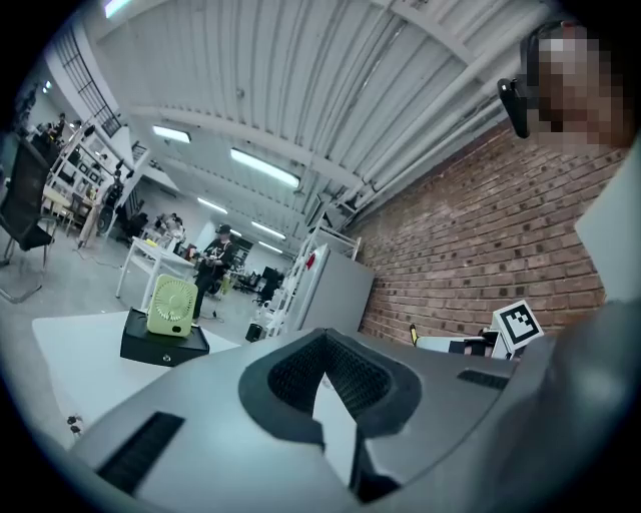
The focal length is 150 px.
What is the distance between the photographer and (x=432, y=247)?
0.94 meters

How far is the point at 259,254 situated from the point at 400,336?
179.16 inches

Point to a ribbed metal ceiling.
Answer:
[300,80]

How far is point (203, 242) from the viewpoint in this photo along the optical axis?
4365 mm

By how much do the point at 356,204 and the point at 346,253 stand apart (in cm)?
74.5

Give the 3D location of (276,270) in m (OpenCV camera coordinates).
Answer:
(-1.454, 0.506, 4.705)

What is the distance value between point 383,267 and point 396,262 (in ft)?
0.55

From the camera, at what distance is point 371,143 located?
5.126ft

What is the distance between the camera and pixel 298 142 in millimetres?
1891

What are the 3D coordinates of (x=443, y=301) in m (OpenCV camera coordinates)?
(0.690, 0.269, 0.712)

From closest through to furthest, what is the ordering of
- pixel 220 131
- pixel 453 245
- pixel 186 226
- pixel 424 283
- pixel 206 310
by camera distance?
pixel 453 245 → pixel 424 283 → pixel 220 131 → pixel 206 310 → pixel 186 226

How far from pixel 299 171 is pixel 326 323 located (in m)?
2.38

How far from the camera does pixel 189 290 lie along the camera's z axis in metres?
0.37

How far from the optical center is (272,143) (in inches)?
71.50

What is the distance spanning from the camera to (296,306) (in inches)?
49.99

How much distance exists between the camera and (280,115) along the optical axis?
1.52 meters

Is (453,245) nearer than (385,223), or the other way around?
(453,245)

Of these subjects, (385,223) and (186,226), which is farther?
(186,226)
